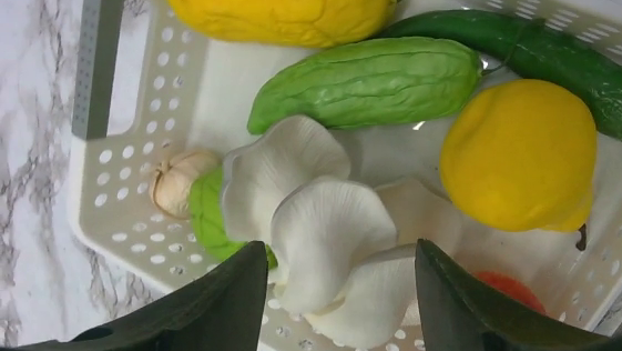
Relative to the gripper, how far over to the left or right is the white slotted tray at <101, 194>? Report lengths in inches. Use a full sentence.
The lateral move that lines the hand up with the white slotted tray at <101, 194> is 5.9 in left.
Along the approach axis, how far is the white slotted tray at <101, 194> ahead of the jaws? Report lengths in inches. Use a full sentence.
Projected onto the approach axis, the distance from the fingertips to the white slotted tray at <101, 194> comes to 3.5 in.
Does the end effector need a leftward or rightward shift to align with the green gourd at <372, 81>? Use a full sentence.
To grasp the green gourd at <372, 81>, the jaws have to slide right.
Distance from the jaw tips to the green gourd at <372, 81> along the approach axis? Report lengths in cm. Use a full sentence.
Depth-wise, along the approach, the green gourd at <372, 81> lies in front of the fingers by 10.0 cm.
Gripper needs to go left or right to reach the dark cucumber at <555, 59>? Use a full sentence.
The lateral correction needed for the dark cucumber at <555, 59> is to the right.
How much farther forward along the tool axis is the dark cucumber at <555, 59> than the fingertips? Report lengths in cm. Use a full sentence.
In the pointing direction, the distance still to close between the jaws and the dark cucumber at <555, 59> is 9.4 cm.
